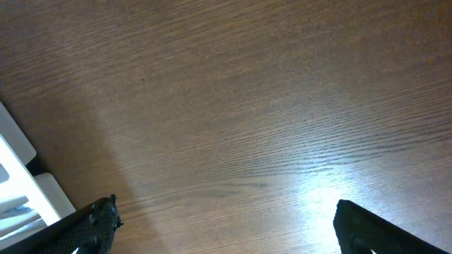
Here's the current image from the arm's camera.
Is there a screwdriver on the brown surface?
No, there isn't one.

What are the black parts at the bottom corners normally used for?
Gripping objects

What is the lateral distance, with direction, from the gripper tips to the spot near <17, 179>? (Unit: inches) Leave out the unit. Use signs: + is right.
-7.8

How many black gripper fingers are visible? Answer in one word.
Two

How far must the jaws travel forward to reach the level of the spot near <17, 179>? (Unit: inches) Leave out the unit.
4.0

